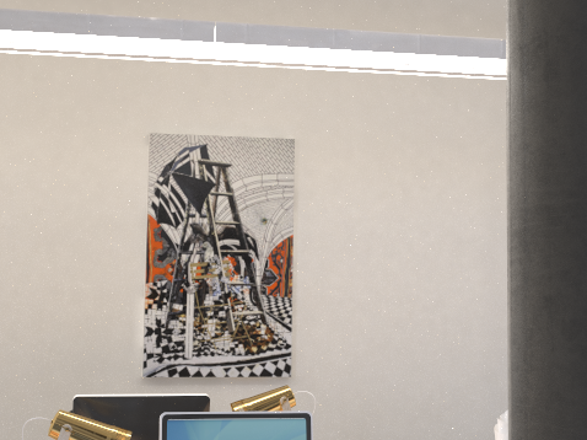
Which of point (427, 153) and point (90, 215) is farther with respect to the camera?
point (427, 153)

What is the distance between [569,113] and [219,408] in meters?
4.43

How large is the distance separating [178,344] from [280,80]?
1421mm

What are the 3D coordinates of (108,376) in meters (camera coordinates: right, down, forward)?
(-0.89, 0.75, 5.29)

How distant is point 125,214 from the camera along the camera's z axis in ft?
17.5

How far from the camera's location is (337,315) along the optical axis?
5.53 meters

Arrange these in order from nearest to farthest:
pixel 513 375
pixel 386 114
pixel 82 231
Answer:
pixel 513 375 → pixel 82 231 → pixel 386 114

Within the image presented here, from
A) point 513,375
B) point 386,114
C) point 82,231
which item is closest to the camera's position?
point 513,375

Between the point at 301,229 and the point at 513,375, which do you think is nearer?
the point at 513,375

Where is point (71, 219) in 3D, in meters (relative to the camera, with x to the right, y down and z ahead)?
(-1.08, 0.00, 5.29)

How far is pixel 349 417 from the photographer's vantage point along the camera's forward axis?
552cm

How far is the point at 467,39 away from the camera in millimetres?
3973

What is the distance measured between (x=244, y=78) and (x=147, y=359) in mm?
1478

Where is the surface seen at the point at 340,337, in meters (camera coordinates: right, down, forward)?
(0.24, 0.59, 5.53)

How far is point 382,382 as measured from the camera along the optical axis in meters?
5.57

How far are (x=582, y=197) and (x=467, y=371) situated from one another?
4653 mm

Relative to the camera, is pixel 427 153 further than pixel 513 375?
Yes

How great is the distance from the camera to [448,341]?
565 cm

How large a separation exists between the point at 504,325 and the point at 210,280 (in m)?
1.56

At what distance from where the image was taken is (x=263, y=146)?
5.45 m

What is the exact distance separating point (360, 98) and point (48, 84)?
158 cm

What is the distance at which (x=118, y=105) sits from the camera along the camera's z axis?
5.36 m

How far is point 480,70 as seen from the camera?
405cm
